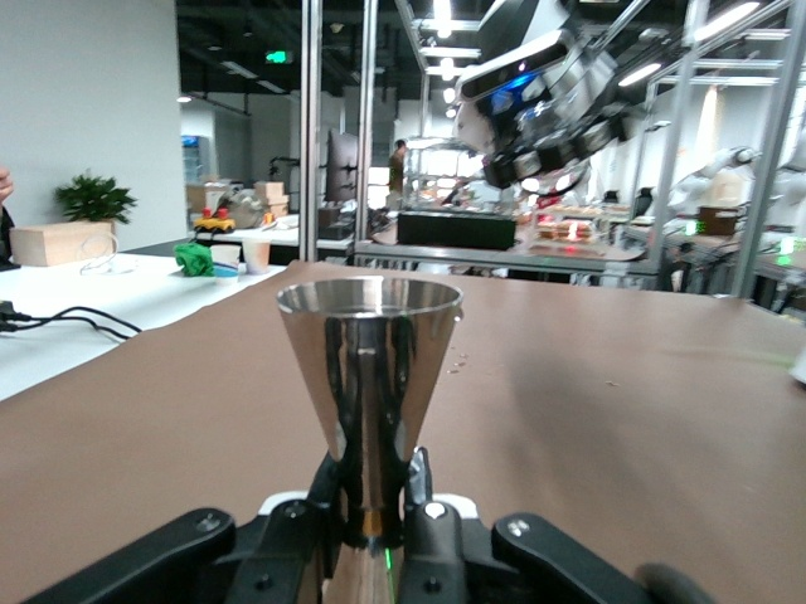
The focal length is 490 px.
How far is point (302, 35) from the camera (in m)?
1.24
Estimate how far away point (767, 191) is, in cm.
119.3
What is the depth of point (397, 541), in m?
0.13
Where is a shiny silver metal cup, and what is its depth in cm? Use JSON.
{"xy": [370, 336], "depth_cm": 10.0}
